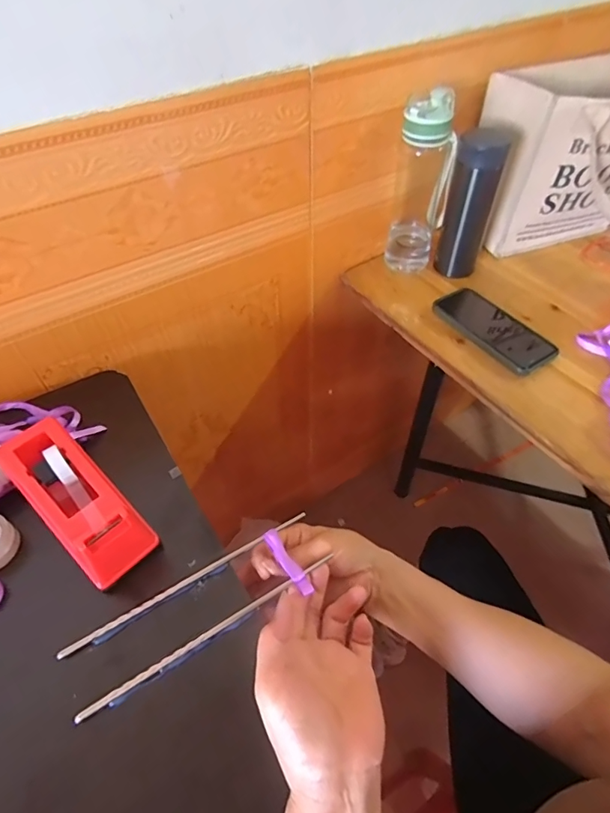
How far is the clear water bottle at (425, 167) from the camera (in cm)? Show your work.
Endpoints: (437, 86), (411, 273)
True size ≈ 26.8 cm
Apparent size = √((437 − 411)² + (273 − 86)²) = 189 px
Focal length ≈ 460 px
Depth = focal length × true size / apparent size = 460 × 26.8 / 189 = 65.2 cm
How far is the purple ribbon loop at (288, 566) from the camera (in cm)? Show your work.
Endpoints: (267, 531), (310, 594)
True size ≈ 6.7 cm
Apparent size = √((310 − 267)² + (594 − 531)²) = 76 px
Depth = focal length × true size / apparent size = 460 × 6.7 / 76 = 40.6 cm
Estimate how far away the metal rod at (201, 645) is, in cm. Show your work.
Endpoints: (75, 723), (330, 558)
True size ≈ 24.5 cm
Apparent size = √((330 − 75)² + (723 − 558)²) = 304 px
Depth = focal length × true size / apparent size = 460 × 24.5 / 304 = 37.1 cm
